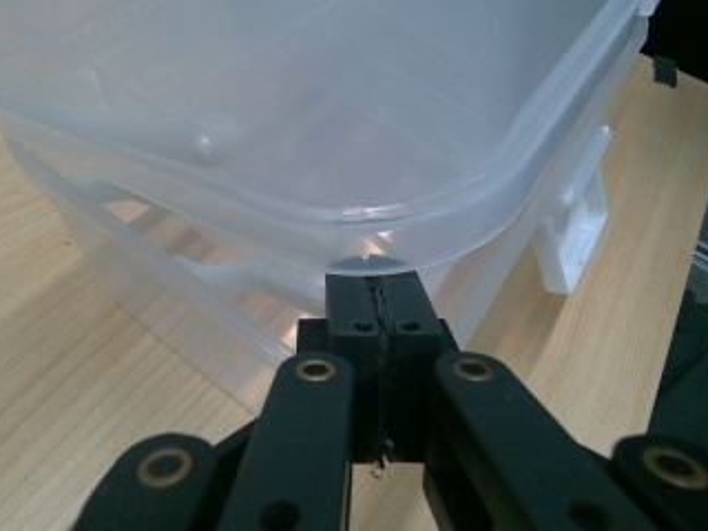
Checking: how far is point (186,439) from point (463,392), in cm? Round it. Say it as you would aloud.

four centimetres

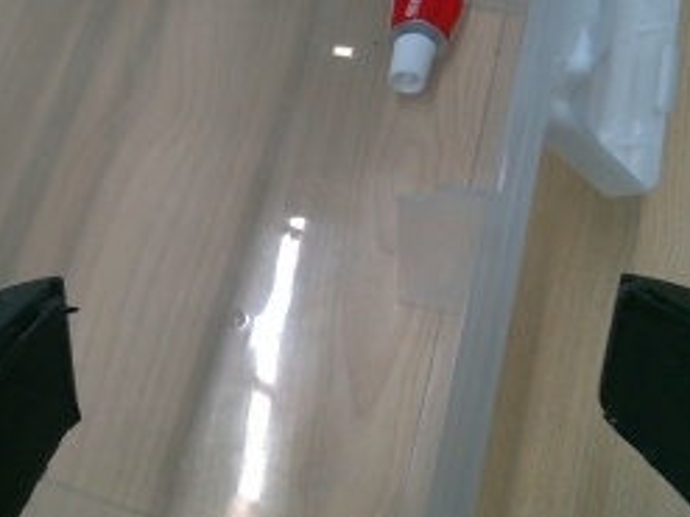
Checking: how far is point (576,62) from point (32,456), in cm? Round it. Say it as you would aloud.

fifteen centimetres

